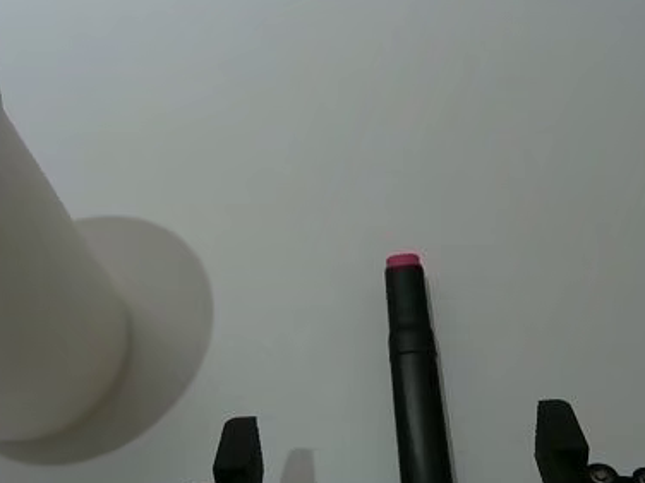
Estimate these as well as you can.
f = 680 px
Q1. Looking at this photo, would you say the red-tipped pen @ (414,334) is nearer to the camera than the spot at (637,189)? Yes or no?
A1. Yes.

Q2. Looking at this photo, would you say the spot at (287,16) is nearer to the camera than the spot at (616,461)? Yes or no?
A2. No.

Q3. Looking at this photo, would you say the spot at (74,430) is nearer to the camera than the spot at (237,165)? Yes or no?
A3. Yes.

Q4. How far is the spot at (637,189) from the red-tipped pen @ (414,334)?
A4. ~12.1 cm.

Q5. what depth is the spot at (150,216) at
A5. ~29.8 cm.

